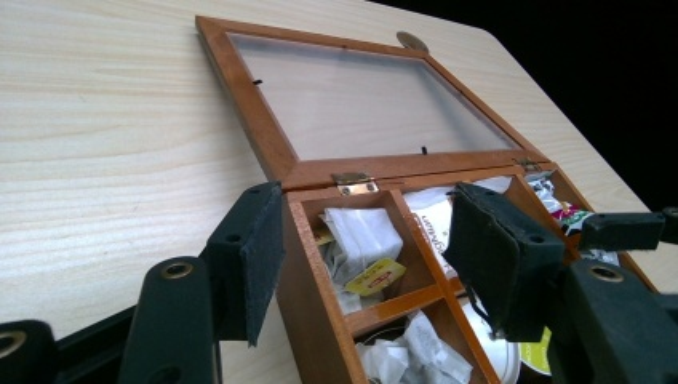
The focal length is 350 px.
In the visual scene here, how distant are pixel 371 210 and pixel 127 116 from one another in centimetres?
16.0

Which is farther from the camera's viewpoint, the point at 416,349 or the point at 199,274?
the point at 416,349

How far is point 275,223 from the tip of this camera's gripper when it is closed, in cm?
3.3

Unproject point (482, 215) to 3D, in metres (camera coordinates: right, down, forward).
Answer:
(0.035, 0.006, 0.084)

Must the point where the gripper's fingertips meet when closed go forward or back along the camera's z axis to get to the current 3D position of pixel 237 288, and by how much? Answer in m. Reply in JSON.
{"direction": "back", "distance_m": 0.041}

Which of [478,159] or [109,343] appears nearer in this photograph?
[109,343]

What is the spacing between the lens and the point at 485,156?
0.883 feet

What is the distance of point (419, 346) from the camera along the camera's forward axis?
0.512 ft

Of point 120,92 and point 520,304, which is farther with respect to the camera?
point 120,92

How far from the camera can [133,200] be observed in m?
0.184

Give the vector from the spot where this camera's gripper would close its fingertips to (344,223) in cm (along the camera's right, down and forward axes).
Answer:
(-0.7, 0.8, 6.3)

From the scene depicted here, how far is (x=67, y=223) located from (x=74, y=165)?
0.113ft

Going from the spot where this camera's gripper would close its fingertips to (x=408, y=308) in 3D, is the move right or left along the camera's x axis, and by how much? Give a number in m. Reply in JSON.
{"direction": "right", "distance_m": 0.022}

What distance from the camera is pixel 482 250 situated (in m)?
0.084

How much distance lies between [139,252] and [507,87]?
0.511 metres

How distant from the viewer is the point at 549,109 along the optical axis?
52.2 centimetres

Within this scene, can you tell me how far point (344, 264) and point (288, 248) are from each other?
0.028 meters

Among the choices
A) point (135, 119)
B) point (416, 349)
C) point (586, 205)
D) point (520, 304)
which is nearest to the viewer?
point (520, 304)

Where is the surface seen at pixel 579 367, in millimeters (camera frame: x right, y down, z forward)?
(43, 31, 61)

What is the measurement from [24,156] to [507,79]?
560 millimetres

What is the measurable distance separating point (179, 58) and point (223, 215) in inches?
5.37

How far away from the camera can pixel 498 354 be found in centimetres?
16.9

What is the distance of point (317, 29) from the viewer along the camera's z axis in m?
0.368

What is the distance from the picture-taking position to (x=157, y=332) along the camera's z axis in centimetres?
5.3

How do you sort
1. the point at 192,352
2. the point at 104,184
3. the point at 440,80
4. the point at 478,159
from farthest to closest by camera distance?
1. the point at 440,80
2. the point at 478,159
3. the point at 104,184
4. the point at 192,352

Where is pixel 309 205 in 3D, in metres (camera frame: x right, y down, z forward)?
(-0.015, 0.006, 0.171)

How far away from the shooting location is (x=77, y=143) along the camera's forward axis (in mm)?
189
